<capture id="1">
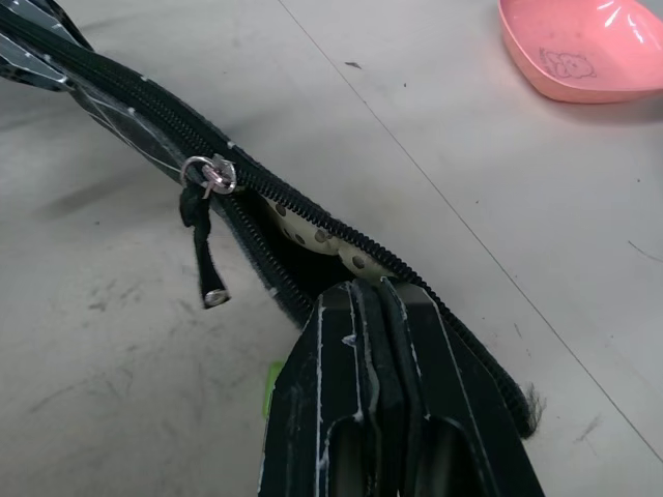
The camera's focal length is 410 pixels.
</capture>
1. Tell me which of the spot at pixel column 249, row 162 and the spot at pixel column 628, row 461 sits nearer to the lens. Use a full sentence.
In the depth comparison of the spot at pixel column 249, row 162 and the spot at pixel column 628, row 461, the closer one is the spot at pixel column 249, row 162.
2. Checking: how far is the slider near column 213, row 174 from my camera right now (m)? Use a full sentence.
The camera is separated from the slider near column 213, row 174 by 0.112 metres.
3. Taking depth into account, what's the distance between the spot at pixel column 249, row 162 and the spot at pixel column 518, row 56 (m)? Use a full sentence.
distance from the spot at pixel column 249, row 162 to the spot at pixel column 518, row 56 is roughly 0.289 metres
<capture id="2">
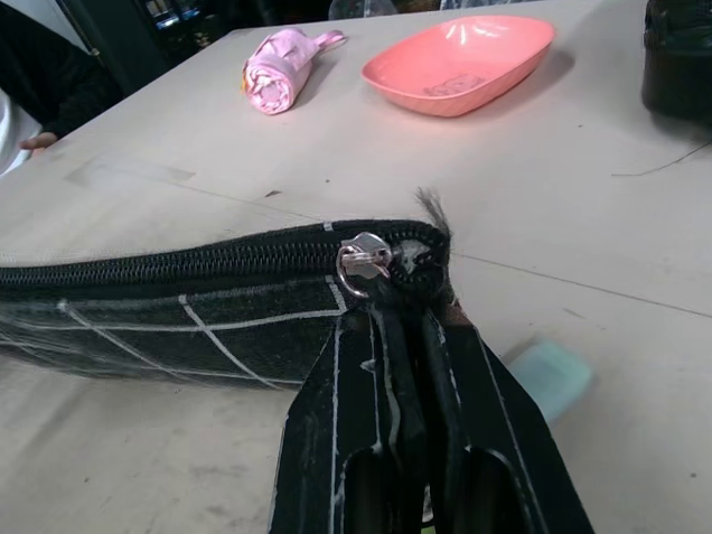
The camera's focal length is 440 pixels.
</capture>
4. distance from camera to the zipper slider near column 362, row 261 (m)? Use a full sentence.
As far as I can tell, the zipper slider near column 362, row 261 is 0.084 metres from the camera.
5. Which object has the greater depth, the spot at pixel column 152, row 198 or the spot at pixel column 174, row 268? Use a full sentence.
Of the spot at pixel column 152, row 198 and the spot at pixel column 174, row 268, the one sitting further away is the spot at pixel column 152, row 198.
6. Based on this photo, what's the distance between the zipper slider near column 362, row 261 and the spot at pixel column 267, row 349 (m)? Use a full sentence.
The distance from the zipper slider near column 362, row 261 to the spot at pixel column 267, row 349 is 0.053 metres.
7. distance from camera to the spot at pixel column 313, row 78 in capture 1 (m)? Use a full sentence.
The z-distance from the camera to the spot at pixel column 313, row 78 in capture 1 is 0.306 metres.
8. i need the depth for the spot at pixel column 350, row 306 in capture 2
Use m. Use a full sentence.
In camera coordinates, the spot at pixel column 350, row 306 in capture 2 has a depth of 0.092 metres.
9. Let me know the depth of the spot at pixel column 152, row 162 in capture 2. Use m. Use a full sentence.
Looking through the camera, the spot at pixel column 152, row 162 in capture 2 is about 0.449 metres away.
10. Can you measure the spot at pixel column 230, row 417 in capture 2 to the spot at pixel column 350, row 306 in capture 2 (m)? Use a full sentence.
The actual distance between the spot at pixel column 230, row 417 in capture 2 and the spot at pixel column 350, row 306 in capture 2 is close to 0.147 metres.
